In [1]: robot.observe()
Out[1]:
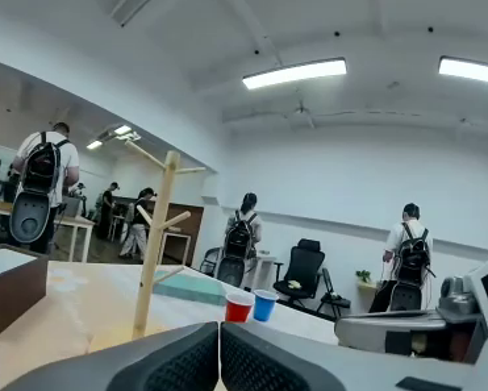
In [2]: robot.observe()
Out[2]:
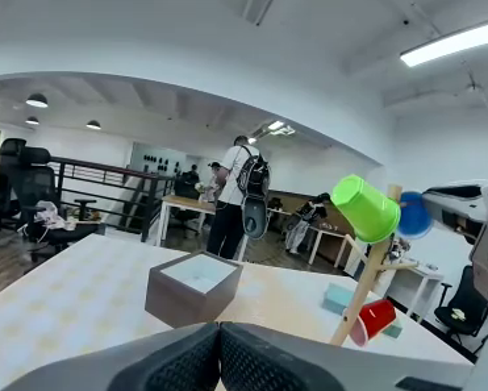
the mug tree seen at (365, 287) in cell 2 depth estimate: 1 foot.
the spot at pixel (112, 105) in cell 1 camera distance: 8 feet.
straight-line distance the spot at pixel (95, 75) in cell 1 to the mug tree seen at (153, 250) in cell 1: 10 feet.
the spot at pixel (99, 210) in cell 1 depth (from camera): 16 feet.
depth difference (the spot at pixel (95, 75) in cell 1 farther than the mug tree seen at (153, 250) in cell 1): 6 feet.
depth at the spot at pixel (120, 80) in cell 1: 8 feet.
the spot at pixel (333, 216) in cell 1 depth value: 11 feet.
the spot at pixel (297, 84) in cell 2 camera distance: 10 feet.
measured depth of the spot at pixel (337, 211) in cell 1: 11 feet.
